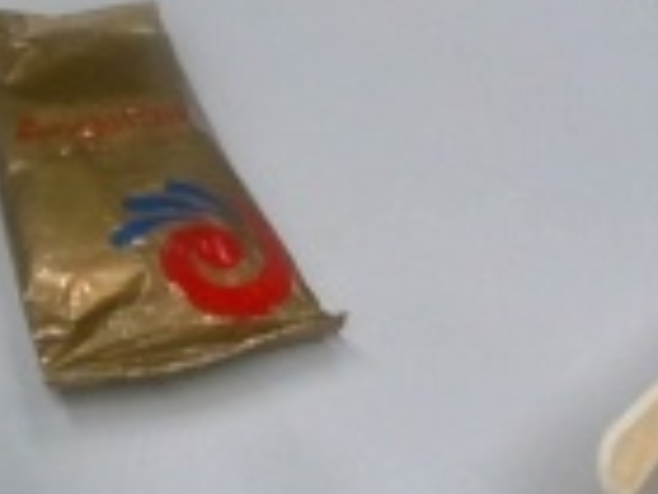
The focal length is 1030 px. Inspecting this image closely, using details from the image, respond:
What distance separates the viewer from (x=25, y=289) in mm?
311

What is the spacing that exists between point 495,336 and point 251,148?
125mm

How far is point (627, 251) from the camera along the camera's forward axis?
40.1cm

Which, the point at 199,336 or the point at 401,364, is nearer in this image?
the point at 199,336

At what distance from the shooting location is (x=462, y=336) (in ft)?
1.16

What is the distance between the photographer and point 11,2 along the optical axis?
0.47 metres

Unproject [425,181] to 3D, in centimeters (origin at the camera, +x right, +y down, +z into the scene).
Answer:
(3.8, -2.7, 41.4)

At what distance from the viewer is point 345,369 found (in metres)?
0.33

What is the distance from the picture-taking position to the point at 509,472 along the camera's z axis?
1.026 feet

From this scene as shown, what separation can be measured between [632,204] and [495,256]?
75mm

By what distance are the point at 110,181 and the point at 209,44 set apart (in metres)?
0.15

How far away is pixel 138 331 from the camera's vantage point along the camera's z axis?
30.3cm

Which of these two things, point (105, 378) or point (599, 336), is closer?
point (105, 378)

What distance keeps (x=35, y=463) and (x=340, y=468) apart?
86 mm

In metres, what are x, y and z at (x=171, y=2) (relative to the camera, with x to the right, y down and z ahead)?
(-0.078, -0.121, 0.491)

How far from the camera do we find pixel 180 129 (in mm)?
369
